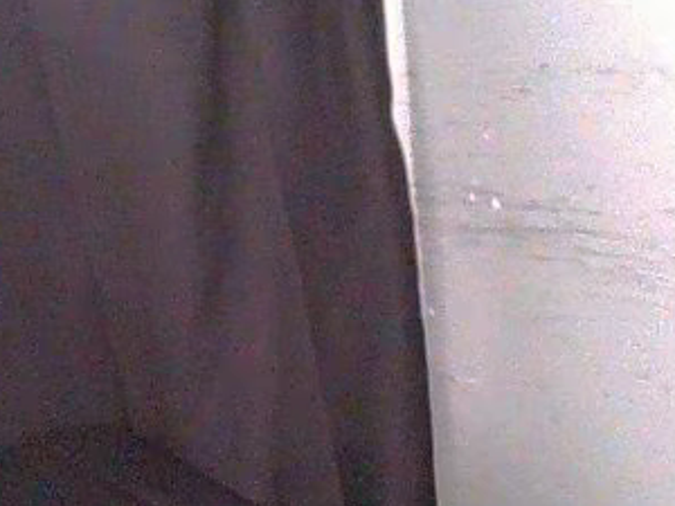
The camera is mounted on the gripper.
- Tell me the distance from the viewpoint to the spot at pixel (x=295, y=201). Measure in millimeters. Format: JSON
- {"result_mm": 867}
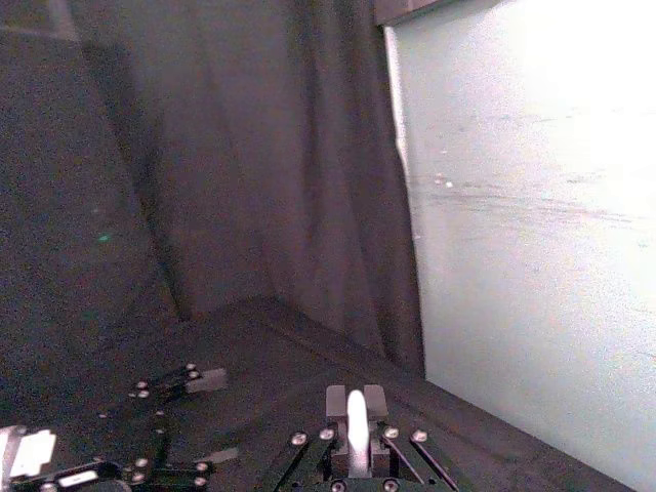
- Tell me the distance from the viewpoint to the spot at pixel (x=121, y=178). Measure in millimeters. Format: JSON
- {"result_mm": 668}
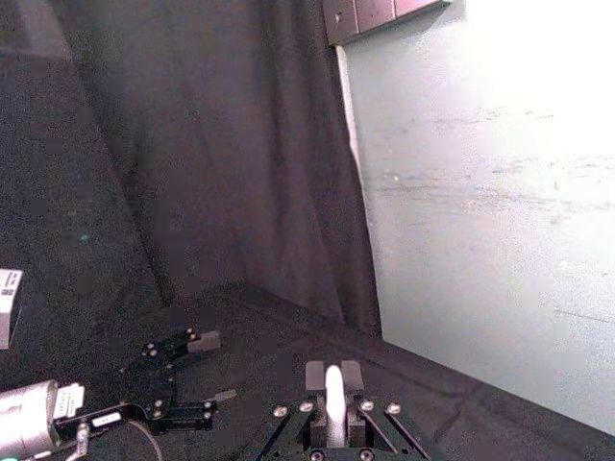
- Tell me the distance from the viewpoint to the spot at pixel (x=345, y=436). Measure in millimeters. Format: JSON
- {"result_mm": 130}
